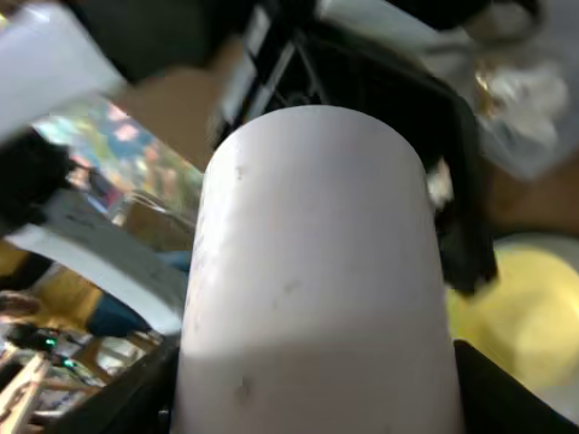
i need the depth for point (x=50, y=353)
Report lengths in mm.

About 1595 mm.

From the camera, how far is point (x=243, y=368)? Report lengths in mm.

About 70 mm.

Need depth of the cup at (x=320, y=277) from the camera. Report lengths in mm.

About 74 mm.

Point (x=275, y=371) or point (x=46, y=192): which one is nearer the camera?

Point (x=275, y=371).

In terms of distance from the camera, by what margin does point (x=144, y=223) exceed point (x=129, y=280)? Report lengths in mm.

About 1829 mm.

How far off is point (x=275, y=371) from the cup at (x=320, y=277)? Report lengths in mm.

About 18 mm.

